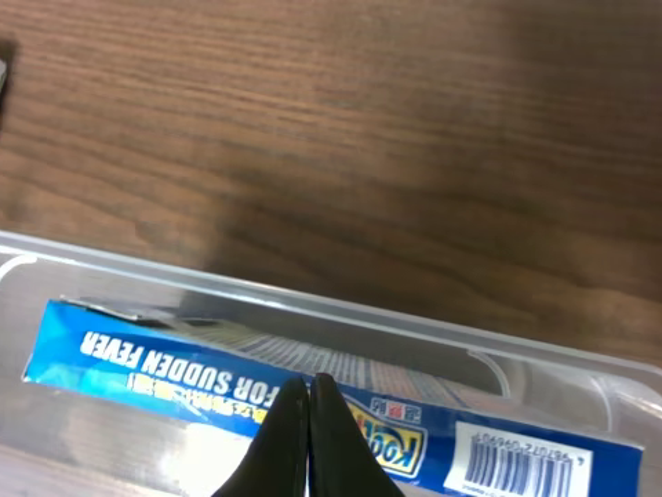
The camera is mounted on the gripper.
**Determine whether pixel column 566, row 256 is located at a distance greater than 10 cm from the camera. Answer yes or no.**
Yes.

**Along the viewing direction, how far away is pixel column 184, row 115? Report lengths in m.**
0.240 m or so.

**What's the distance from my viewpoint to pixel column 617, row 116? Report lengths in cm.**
22.2 cm, roughly.

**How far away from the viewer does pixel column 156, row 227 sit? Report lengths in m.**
I'd estimate 0.237 m.

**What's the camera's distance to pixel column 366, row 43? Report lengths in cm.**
About 23.4 cm.

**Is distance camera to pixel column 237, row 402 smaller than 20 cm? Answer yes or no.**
Yes.

